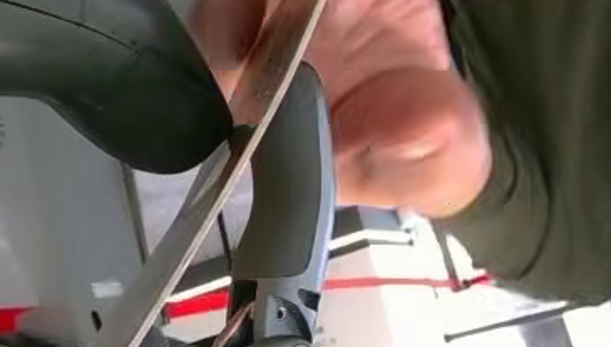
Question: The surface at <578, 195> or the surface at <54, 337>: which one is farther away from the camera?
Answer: surface at <54, 337>

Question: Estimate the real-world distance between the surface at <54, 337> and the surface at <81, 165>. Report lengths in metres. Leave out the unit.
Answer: 0.35

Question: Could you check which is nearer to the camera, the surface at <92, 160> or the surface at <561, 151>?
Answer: surface at <561, 151>

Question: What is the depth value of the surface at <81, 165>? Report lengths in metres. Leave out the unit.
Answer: 1.50

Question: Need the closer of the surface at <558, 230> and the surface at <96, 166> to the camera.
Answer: surface at <558, 230>

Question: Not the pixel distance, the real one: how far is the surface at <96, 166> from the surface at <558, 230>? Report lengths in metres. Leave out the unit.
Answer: 1.04

